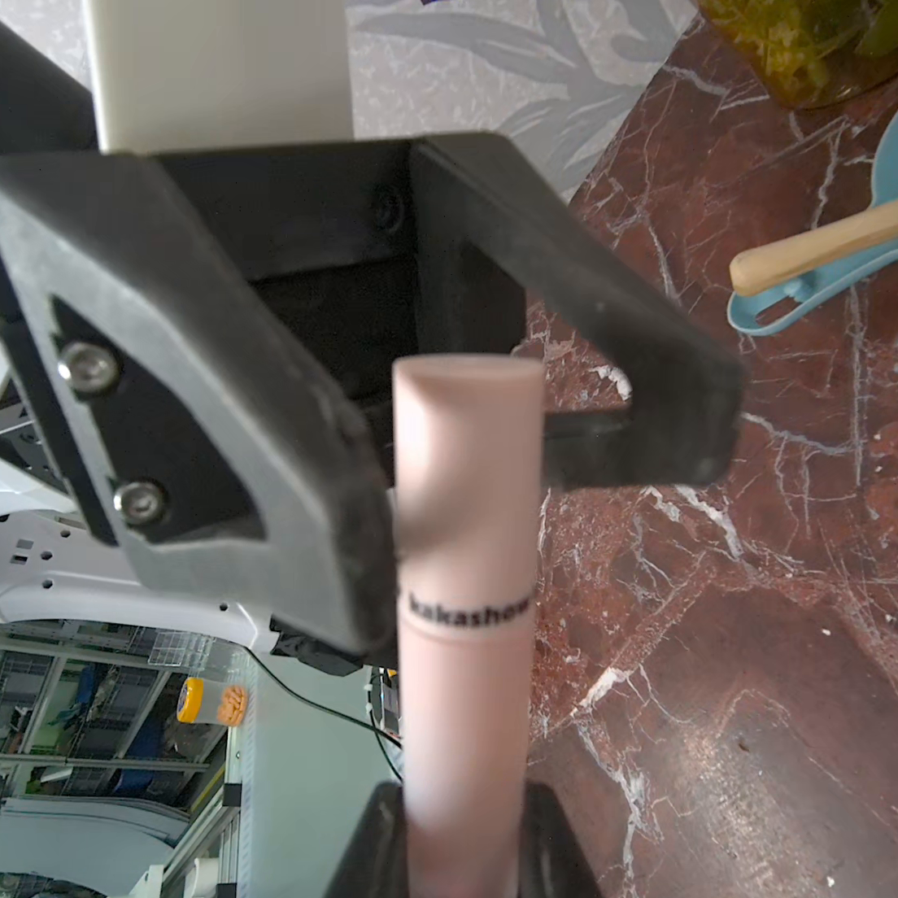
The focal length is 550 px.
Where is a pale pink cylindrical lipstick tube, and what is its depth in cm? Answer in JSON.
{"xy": [468, 401], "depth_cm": 6.0}
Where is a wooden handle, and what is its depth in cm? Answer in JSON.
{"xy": [766, 266], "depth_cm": 28.0}
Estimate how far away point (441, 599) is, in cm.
6.8
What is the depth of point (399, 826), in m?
0.082
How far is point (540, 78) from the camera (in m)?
0.539
